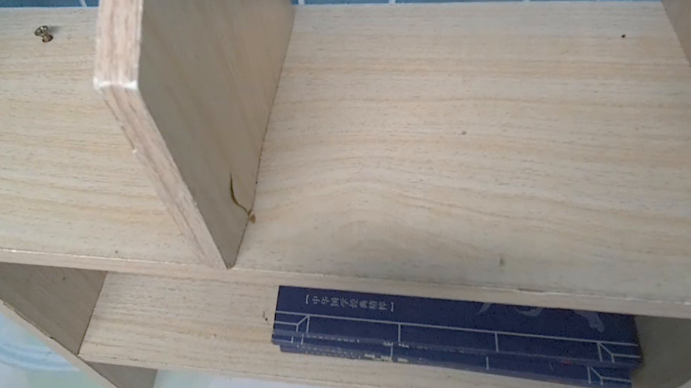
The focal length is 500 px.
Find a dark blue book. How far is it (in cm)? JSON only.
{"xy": [319, 316], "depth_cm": 27.9}
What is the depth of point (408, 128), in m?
0.218
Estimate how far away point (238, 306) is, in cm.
31.7
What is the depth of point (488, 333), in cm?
26.5
